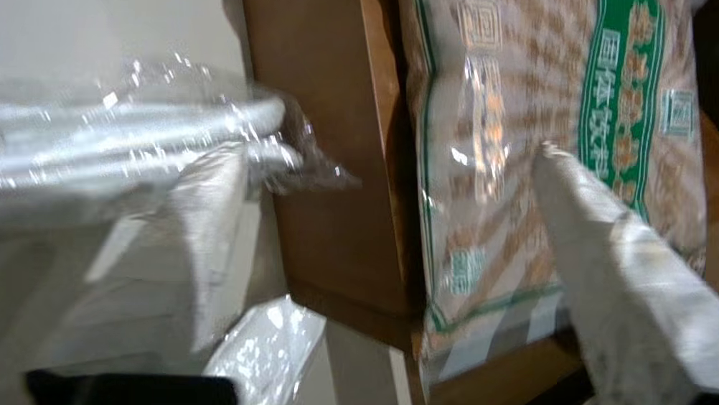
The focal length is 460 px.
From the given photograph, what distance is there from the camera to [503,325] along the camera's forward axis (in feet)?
0.816

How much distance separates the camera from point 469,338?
0.765 ft

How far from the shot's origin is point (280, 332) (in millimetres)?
346

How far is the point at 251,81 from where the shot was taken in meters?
0.355

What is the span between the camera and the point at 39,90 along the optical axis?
0.917 ft

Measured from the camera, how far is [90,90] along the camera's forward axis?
0.294 metres

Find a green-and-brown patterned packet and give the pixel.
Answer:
(537,105)

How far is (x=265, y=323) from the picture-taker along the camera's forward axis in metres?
0.340

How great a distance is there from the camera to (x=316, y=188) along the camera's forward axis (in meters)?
0.298

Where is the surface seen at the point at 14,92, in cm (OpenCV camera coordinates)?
(-20.9, -6.6, 27.2)

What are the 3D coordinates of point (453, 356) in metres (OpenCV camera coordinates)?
(0.045, 0.074, 0.226)
